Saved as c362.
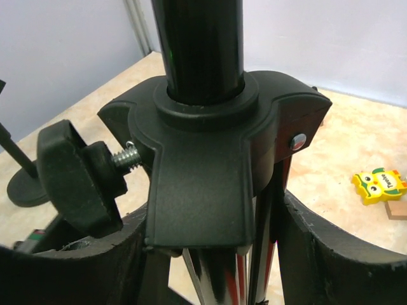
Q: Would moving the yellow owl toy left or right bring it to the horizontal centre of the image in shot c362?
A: Left.
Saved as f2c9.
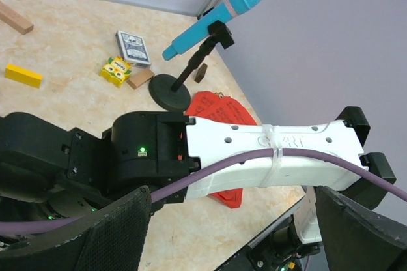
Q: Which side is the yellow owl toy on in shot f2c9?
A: Left.
